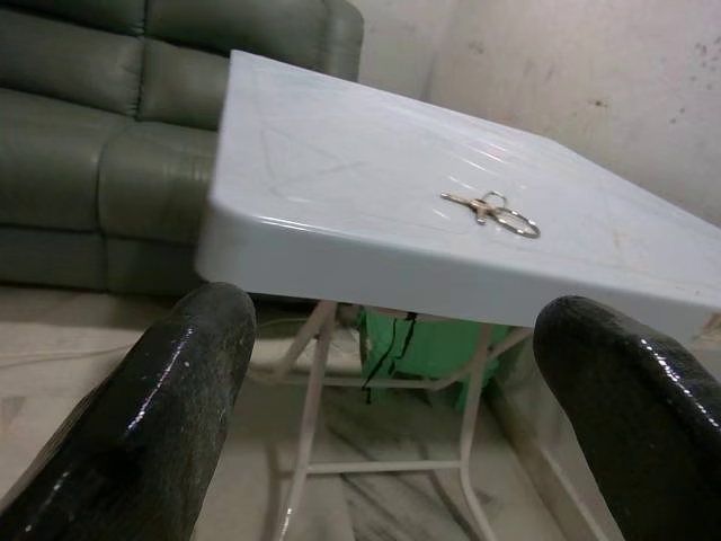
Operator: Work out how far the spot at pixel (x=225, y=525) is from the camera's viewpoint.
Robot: Estimated at 79.6 centimeters.
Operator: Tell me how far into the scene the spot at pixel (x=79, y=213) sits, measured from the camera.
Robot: Roughly 93.1 centimeters.
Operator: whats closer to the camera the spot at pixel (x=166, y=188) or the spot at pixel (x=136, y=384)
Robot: It's the spot at pixel (x=136, y=384).
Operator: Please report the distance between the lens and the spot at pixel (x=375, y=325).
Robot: 115.2 centimeters, roughly.
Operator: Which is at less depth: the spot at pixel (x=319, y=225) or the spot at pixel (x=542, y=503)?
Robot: The spot at pixel (x=319, y=225) is closest.
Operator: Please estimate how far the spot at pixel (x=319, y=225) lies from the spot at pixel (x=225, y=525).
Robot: Roughly 75.8 centimeters in a straight line.
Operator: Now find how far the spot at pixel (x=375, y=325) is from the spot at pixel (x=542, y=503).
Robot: About 55.4 centimeters, straight-line.
